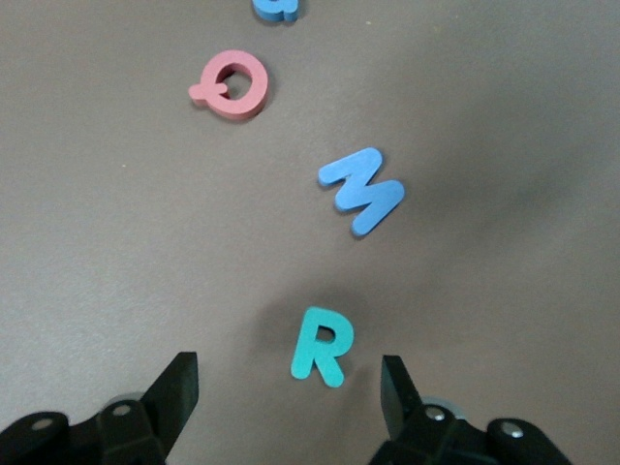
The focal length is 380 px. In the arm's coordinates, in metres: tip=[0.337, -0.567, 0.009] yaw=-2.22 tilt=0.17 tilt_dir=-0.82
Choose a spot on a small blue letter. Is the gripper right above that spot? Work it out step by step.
Small blue letter: pixel (317, 351)
Where the gripper would land: (290, 371)
Error right in the picture ≈ 0.013 m
Error up in the picture ≈ 0.009 m
Picture right, in the arm's axes = (cos(yaw), sin(yaw)) = (cos(-2.22), sin(-2.22)) = (-0.605, -0.797)
Picture up, in the arm's axes = (-sin(yaw), cos(yaw)) = (0.797, -0.605)
Move = error right × picture right + error up × picture up = 0.013 × (-0.605, -0.797) + 0.009 × (0.797, -0.605) = (-0.001, -0.016) m
Goal = tip + move = (0.337, -0.567) + (-0.001, -0.016) = (0.336, -0.583) m
Distance to move = √((-0.001)² + (-0.016)²) = 0.016 m
Lined up (within 0.02 m)? 0.016 < 0.02, so yes
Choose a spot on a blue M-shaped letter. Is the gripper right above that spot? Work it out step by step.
Blue M-shaped letter: pixel (356, 169)
Where the gripper would land: (290, 371)
Error right in the picture ≈ 0.033 m
Error up in the picture ≈ 0.095 m
Picture right, in the arm's axes = (cos(yaw), sin(yaw)) = (cos(-2.22), sin(-2.22)) = (-0.605, -0.797)
Picture up, in the arm's axes = (-sin(yaw), cos(yaw)) = (0.797, -0.605)
Move = error right × picture right + error up × picture up = 0.033 × (-0.605, -0.797) + 0.095 × (0.797, -0.605) = (0.056, -0.084) m
Goal = tip + move = (0.337, -0.567) + (0.056, -0.084) = (0.393, -0.651) m
Distance to move = √(0.056² + (-0.084)²) = 0.101 m
Lined up (within 0.02 m)? 0.101 ≥ 0.02, so no
